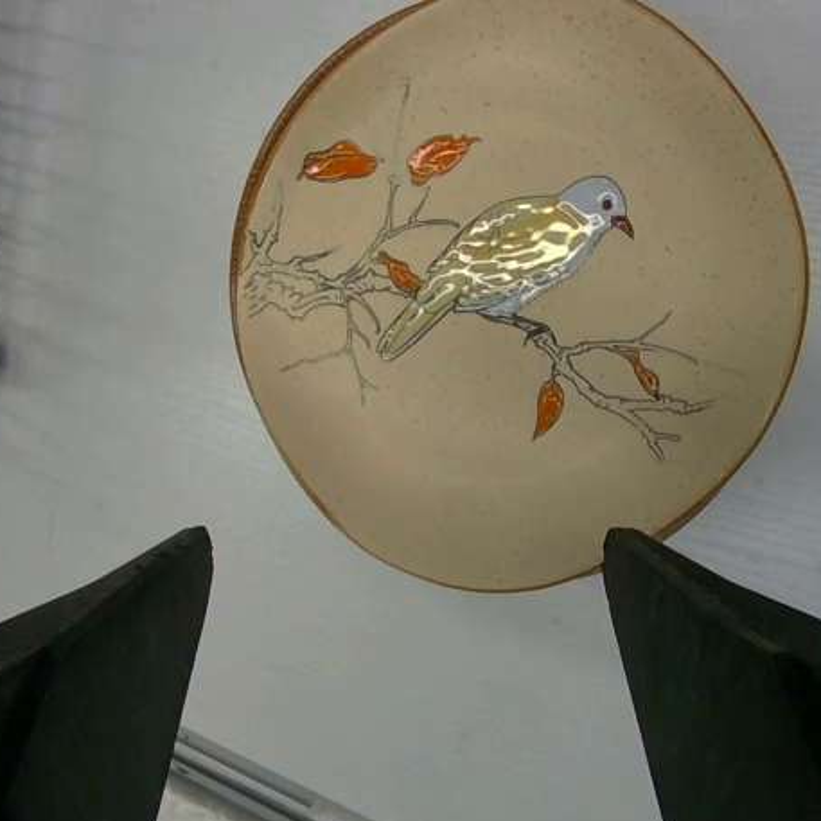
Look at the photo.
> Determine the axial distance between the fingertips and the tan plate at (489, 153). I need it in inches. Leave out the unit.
6
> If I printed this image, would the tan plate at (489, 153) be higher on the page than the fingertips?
yes
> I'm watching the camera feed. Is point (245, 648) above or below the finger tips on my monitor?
below
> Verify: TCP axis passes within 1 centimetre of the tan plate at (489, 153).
no
